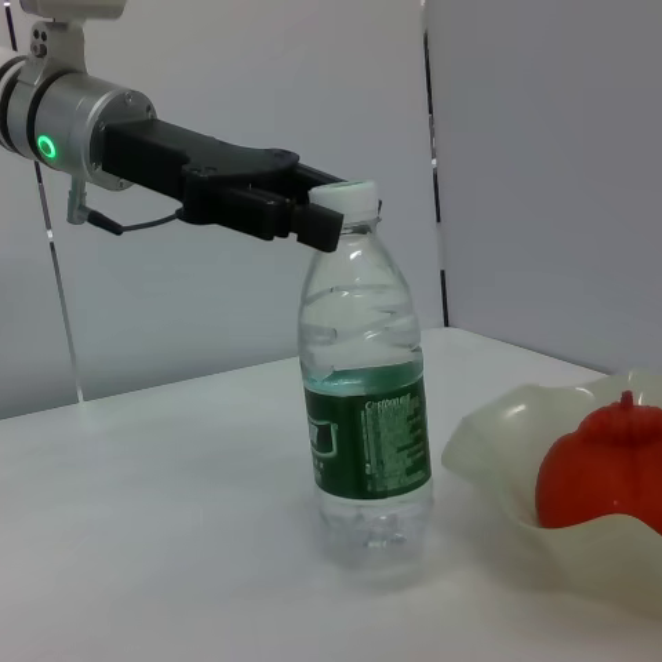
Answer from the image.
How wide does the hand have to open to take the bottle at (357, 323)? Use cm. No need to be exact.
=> about 6 cm
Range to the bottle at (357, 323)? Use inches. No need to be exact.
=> about 16 in
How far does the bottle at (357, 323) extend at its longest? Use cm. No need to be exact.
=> about 20 cm
